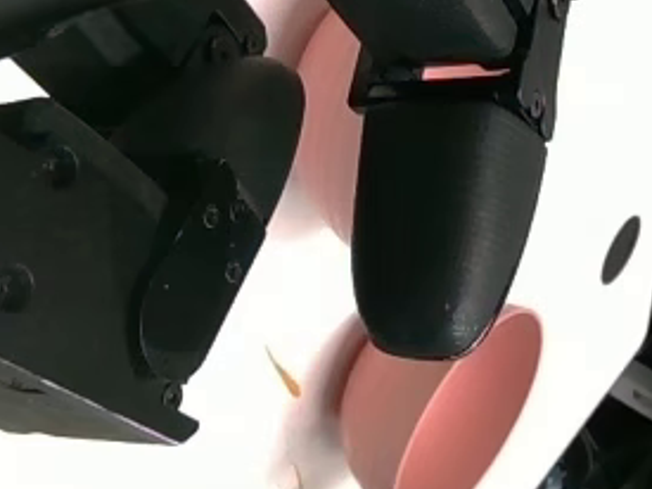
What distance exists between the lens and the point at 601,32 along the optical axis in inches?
20.45

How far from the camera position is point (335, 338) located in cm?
43.8

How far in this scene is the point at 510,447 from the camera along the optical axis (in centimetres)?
70.9

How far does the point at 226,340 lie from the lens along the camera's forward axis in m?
0.372

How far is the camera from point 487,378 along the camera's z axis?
1.621 feet

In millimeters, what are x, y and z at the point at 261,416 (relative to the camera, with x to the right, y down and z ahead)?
(-26, 72, 417)

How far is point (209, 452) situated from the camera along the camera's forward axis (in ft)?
1.305

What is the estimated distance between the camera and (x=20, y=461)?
0.316 m

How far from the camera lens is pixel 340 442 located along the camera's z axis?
48.6cm

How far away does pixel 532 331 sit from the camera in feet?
1.517
